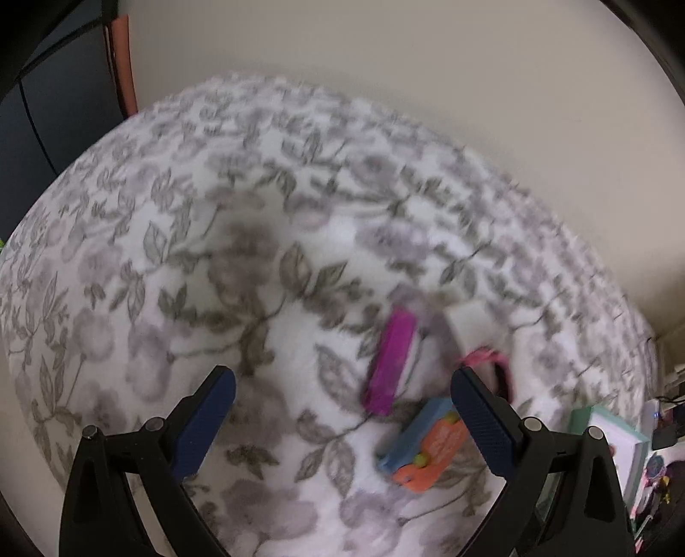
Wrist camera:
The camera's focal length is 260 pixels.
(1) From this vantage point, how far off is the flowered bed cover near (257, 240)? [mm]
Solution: approx. 214 millimetres
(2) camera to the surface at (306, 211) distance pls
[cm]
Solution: approx. 22.2 centimetres
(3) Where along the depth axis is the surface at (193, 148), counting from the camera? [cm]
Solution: approx. 26.8 centimetres
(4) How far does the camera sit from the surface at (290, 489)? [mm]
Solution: approx. 135 millimetres
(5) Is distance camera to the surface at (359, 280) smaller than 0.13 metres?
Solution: no
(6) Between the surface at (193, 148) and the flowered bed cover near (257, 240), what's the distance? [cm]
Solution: approx. 20.0 centimetres
